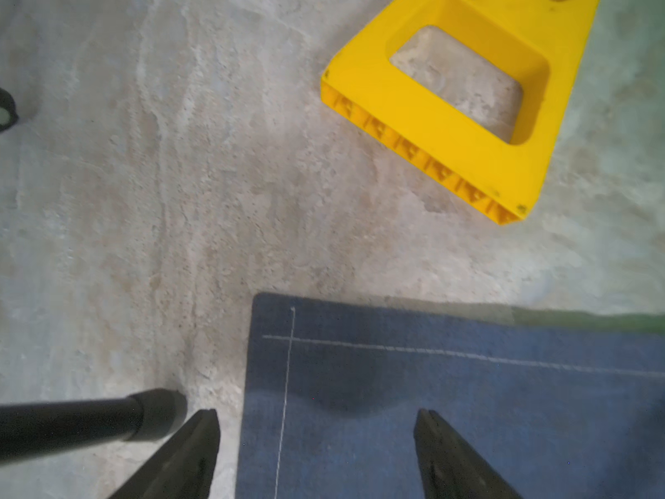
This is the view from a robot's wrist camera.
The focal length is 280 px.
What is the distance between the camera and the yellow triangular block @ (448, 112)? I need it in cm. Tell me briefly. Maybe 11.1 cm.
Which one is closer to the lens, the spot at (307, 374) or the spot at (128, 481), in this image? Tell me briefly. Going with the spot at (128, 481).
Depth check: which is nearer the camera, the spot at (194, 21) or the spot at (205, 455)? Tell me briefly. The spot at (205, 455), it seems.
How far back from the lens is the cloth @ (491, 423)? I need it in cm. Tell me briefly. Around 11.8 cm.
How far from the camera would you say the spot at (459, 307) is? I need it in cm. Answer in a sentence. It's 12.0 cm away.
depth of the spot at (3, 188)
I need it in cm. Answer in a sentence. The camera is 11.7 cm from the spot at (3, 188).
